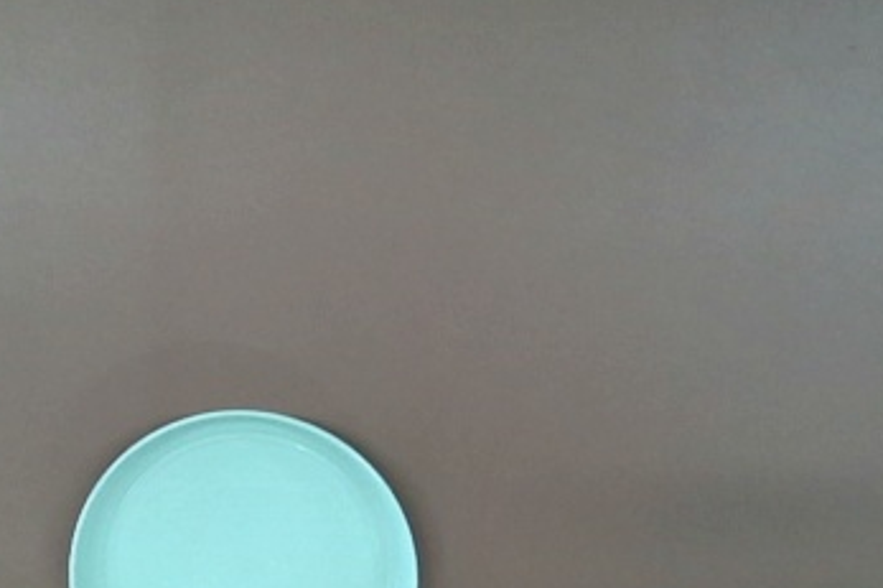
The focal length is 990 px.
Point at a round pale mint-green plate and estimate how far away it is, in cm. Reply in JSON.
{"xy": [243, 553], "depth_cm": 57.8}
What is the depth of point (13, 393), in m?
0.575
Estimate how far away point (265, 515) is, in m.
0.573
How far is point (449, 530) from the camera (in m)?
0.573
